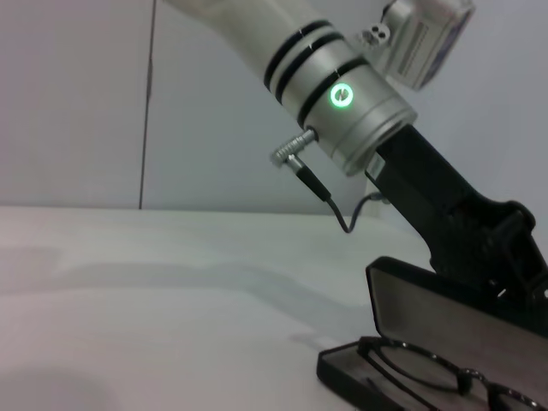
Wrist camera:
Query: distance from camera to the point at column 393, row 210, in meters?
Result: 0.814 meters.
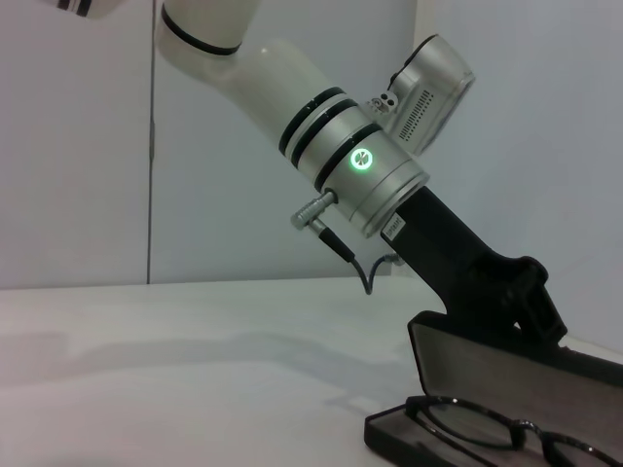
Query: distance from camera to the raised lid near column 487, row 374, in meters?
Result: 0.351 meters.
